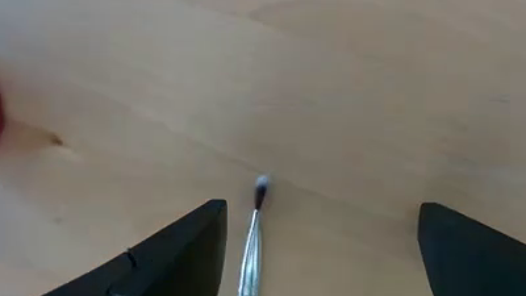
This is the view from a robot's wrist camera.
side offset from the jaws to the thin dark paintbrush at (250, 286) (centimetres) = left 1.9
Wrist-cam up/down from the gripper's centerline toward the thin dark paintbrush at (250, 286) = down
